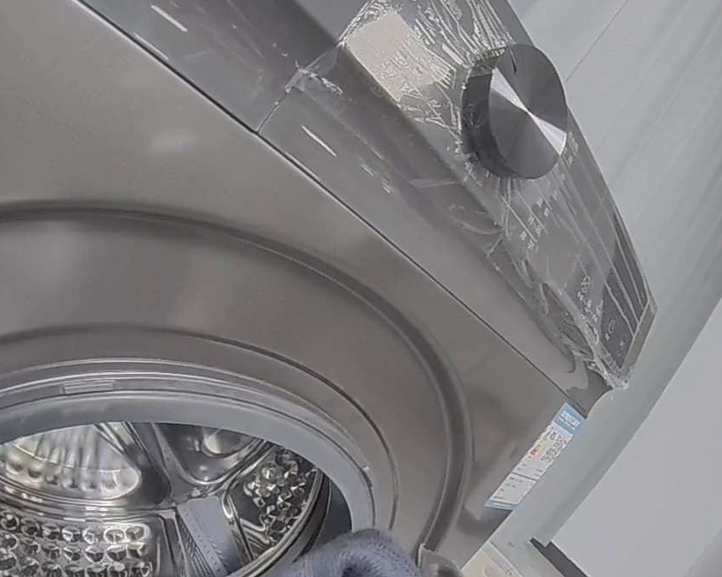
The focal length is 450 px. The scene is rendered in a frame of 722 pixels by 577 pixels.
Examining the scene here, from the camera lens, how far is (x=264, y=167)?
0.507ft

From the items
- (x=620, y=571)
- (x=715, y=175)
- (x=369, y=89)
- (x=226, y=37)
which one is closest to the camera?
(x=226, y=37)

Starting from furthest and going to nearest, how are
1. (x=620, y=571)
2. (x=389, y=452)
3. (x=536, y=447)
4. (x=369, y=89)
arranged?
(x=620, y=571) > (x=536, y=447) > (x=389, y=452) > (x=369, y=89)

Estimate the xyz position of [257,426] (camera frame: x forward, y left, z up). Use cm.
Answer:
(20.1, 4.9, -6.4)

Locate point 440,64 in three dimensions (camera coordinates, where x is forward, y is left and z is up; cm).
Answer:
(16.5, -3.0, 8.9)

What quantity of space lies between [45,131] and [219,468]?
21.80 inches

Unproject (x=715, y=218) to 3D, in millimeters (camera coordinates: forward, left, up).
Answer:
(1651, -1593, 350)

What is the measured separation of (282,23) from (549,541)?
9.108 ft

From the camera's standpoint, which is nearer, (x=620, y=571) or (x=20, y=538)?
(x=20, y=538)

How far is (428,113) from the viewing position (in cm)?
16.7

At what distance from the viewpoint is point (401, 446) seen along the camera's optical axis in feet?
0.880

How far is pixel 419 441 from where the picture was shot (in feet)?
0.895

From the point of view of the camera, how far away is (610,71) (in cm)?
98.3

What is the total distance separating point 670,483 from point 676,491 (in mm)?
57

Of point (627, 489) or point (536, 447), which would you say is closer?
point (536, 447)

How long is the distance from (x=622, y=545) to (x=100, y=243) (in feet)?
8.855

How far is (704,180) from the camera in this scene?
1469 mm

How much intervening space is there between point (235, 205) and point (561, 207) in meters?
0.176

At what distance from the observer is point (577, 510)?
215.3cm

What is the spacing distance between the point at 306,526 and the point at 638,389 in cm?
212.1

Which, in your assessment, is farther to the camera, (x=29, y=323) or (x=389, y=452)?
(x=389, y=452)

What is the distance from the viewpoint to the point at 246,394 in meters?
0.193

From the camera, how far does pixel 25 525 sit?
1.293 ft
